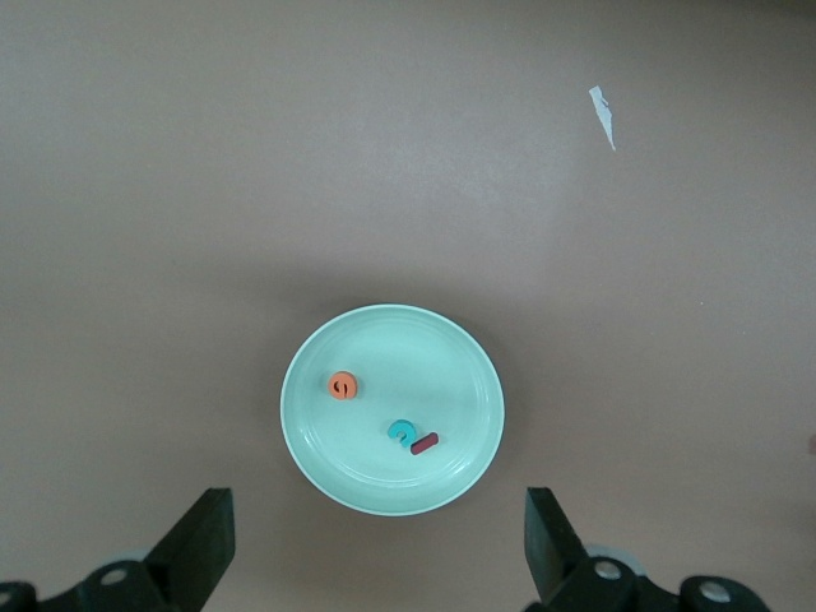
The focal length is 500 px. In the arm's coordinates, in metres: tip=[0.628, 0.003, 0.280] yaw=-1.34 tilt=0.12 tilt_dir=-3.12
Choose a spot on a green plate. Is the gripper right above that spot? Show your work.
Green plate: at (421, 370)
Spot straight below the gripper: (408, 318)
Offset right in the image ≈ 0.011 m
Offset up in the image ≈ -0.050 m
Image right, in the arm's axes = (cos(yaw), sin(yaw)) = (cos(-1.34), sin(-1.34)) = (0.229, -0.973)
Image up, in the arm's axes = (-sin(yaw), cos(yaw)) = (0.973, 0.229)
Move = offset right * image right + offset up * image up = 0.011 * (0.229, -0.973) + (-0.050) * (0.973, 0.229) = (-0.046, -0.022) m
Target = tip + move = (0.628, 0.003) + (-0.046, -0.022) = (0.582, -0.019) m
Length of the move = sqrt((-0.046)^2 + (-0.022)^2) = 0.051 m
Lined up (within 0.02 m)? 0.051 >= 0.02, so no
